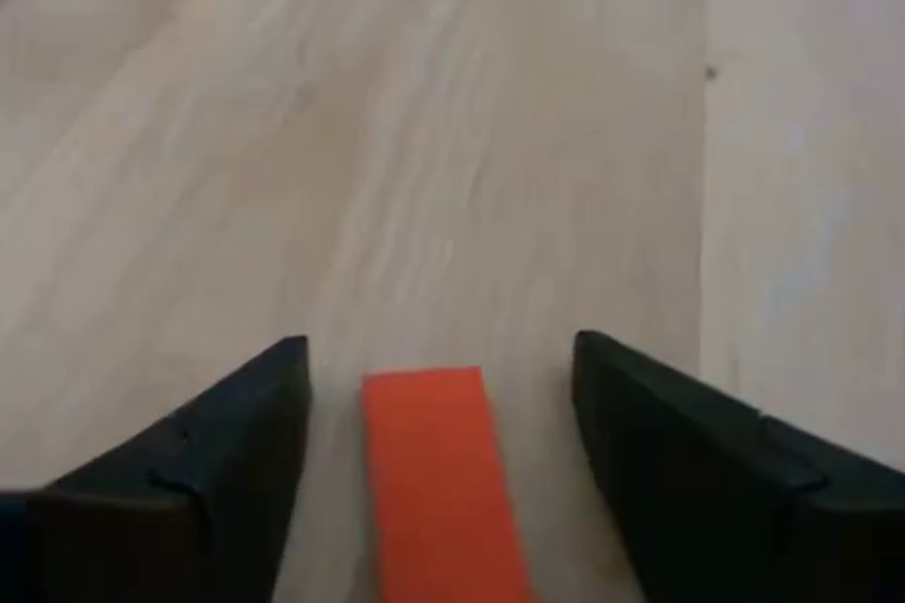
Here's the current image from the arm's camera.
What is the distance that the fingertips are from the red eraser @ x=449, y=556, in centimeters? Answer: 3.3 centimeters
